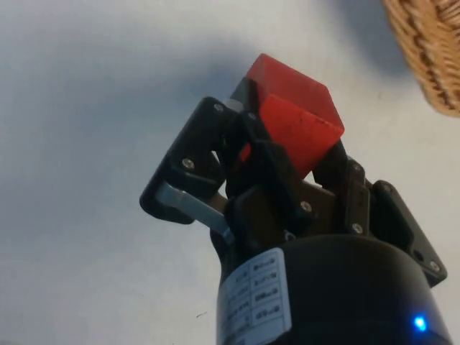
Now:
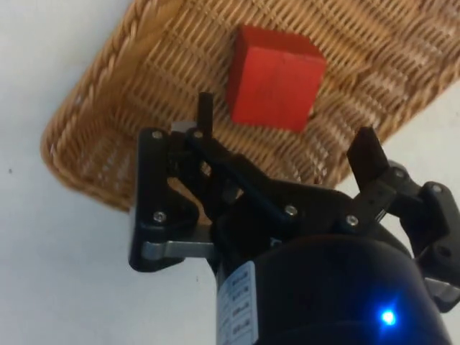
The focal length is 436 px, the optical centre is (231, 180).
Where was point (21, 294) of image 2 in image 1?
[102, 104]
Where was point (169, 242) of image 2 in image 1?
moved
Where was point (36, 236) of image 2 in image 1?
[170, 20]
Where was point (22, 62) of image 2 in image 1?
out of view
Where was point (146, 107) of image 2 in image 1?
out of view
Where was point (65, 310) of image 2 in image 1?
[143, 146]
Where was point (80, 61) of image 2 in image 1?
out of view
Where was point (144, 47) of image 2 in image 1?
out of view
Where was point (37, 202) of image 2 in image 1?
out of view
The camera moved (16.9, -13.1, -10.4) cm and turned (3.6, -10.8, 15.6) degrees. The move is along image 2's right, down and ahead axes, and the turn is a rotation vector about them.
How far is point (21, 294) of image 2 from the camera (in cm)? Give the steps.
Same point in image 1: (102, 104)
Lens distortion: small
Corrected for the turn = (102, 104) rotated by (-3.6, 10.8, -15.6) degrees = (176, 159)
Disparity in x = 176 - 21 = 155 px
Pixels from centre = 176 - 231 = -55 px
Depth = (focal length · move right - pixels from centre · move ahead) / disparity = (436 · 16.9 - (-55) · (-10.4)) / 155 = (7368.4 - 572) / 155 = 6796.4 / 155 = 43.8 cm
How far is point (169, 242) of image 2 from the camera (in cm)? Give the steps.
Same point in image 1: it moved, so can't triangulate
Depth by eye ≈ 14.8 cm
